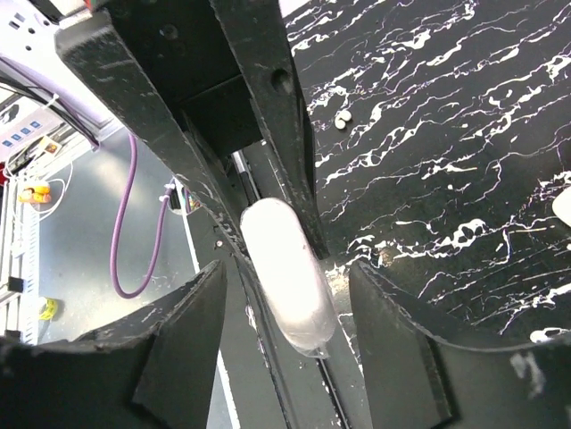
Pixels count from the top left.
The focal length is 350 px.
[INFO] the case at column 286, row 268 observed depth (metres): 0.14
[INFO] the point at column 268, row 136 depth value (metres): 0.14
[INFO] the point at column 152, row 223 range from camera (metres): 0.60
